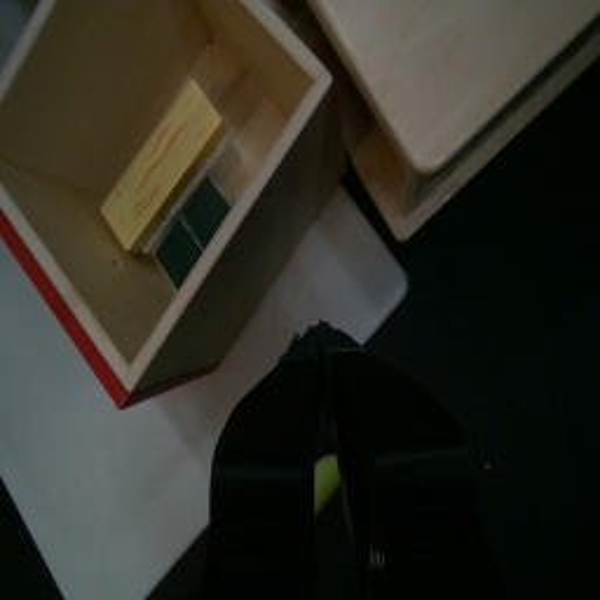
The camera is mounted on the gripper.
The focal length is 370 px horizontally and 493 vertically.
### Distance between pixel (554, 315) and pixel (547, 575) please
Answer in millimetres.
The vector from pixel (554, 315) to pixel (547, 575) has a length of 105 millimetres.

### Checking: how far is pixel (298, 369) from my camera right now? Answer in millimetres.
Seen from the camera, pixel (298, 369) lies at a depth of 106 millimetres.

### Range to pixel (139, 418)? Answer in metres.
The range from the camera to pixel (139, 418) is 0.234 metres.

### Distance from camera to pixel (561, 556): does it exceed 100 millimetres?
Yes.

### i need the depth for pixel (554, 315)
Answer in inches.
In camera coordinates, pixel (554, 315) has a depth of 7.9 inches.

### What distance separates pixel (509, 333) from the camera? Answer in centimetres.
Pixel (509, 333) is at a depth of 20.5 centimetres.

